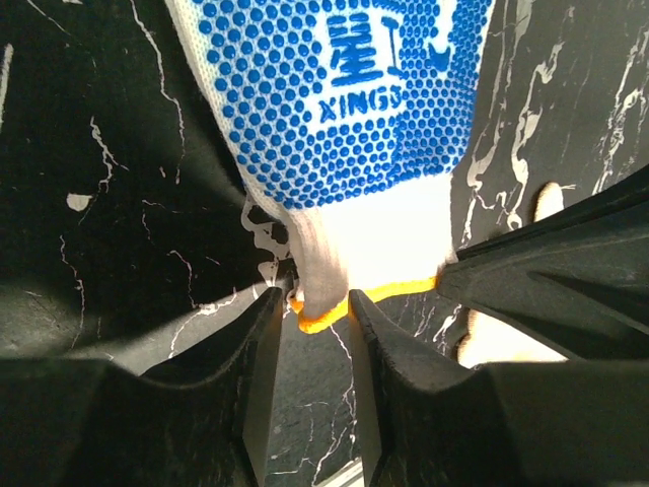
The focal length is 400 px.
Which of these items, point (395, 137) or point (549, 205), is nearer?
point (395, 137)

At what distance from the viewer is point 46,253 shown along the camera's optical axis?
0.363ft

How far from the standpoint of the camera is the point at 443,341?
0.264 meters

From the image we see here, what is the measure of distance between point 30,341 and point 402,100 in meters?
0.139

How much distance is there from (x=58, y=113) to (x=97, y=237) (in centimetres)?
3.6

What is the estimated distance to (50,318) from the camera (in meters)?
0.117

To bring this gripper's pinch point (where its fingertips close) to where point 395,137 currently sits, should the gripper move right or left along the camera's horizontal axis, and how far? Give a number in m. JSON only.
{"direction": "right", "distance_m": 0.028}

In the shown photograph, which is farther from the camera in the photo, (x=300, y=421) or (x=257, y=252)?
(x=300, y=421)

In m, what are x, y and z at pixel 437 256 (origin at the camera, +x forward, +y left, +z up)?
(0.161, -0.049, -0.004)

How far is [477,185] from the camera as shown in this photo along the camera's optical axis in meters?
0.221

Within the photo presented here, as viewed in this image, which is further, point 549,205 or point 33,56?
point 549,205

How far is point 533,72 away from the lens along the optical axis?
21.3 centimetres

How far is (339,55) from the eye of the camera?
0.116m

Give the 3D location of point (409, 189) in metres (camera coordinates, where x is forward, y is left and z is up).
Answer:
(0.147, -0.034, 0.021)

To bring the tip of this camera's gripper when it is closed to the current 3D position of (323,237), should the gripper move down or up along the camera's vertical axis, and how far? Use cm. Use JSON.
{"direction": "up", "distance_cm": 2.2}

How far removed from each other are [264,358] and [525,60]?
0.679 ft

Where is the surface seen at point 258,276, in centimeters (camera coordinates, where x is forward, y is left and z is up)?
(15.6, 2.3, -1.1)

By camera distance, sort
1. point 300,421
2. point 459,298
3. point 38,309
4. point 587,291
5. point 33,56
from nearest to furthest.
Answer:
point 33,56
point 38,309
point 587,291
point 459,298
point 300,421

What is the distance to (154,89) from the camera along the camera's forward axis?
111mm

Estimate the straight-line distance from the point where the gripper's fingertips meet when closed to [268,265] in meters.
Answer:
0.023

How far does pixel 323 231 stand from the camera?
13.8 cm

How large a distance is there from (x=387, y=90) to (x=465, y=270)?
2.93 inches

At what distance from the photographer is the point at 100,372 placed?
0.033 metres

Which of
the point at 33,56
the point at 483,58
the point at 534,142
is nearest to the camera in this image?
the point at 33,56

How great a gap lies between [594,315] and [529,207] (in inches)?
5.59

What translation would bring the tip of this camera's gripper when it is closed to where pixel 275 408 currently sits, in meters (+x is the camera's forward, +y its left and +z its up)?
(0.042, 0.019, -0.059)
